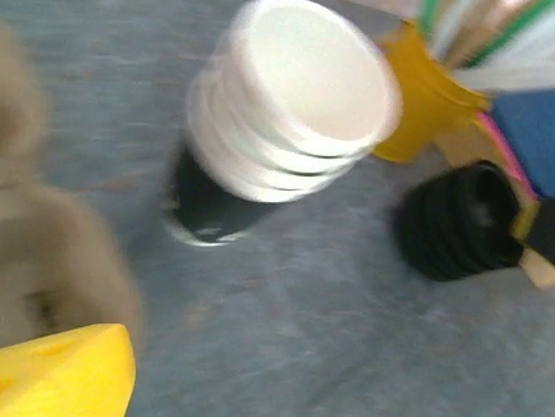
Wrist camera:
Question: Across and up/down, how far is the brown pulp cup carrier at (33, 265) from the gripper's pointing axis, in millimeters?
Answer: left by 151 mm; down by 76 mm

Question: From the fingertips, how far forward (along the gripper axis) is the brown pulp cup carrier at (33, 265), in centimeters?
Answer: approximately 12 cm

